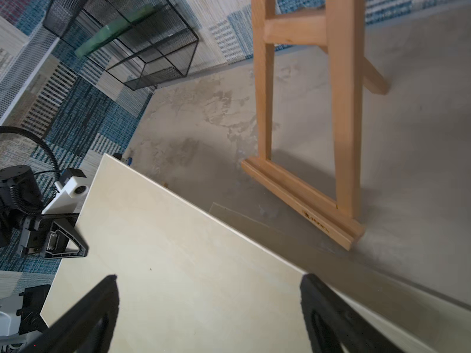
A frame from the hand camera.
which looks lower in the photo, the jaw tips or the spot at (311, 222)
the jaw tips

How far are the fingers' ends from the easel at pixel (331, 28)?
17.6 centimeters

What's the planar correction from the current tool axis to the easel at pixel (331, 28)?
8.4 centimeters right and 11.2 centimeters up

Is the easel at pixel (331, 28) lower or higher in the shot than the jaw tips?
higher

